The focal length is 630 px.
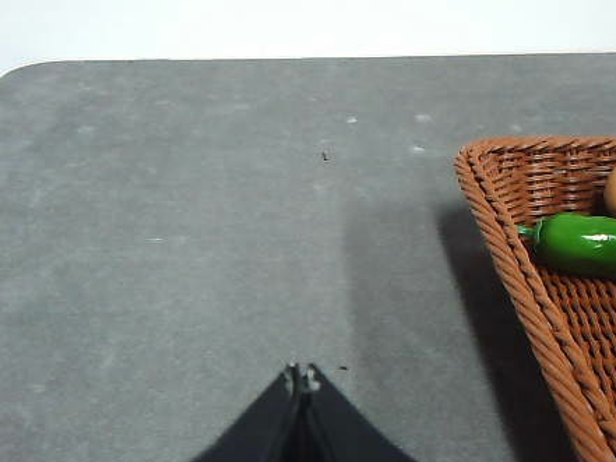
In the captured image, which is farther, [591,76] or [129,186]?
[591,76]

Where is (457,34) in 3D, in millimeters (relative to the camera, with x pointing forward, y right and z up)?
(757, 175, 230)

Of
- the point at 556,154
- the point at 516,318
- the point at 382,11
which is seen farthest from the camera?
the point at 382,11

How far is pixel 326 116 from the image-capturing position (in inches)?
23.56

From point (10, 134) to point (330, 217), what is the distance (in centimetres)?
31.4

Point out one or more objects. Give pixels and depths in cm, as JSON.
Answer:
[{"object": "wicker basket", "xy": [569, 341], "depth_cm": 23.6}]

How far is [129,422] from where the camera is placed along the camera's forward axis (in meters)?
0.28

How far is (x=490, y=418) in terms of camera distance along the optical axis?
0.916 ft

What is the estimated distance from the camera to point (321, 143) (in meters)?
0.54

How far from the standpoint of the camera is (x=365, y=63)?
29.12 inches

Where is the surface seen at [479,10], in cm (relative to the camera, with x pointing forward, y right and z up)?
(74.5, 19.7, 25.3)

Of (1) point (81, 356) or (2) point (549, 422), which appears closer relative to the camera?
(2) point (549, 422)

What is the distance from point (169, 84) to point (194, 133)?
0.14m

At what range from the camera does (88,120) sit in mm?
592

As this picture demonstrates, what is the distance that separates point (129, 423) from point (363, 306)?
138 millimetres

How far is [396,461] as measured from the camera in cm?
8.9

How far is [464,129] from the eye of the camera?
0.57m

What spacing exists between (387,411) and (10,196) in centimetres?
32.6
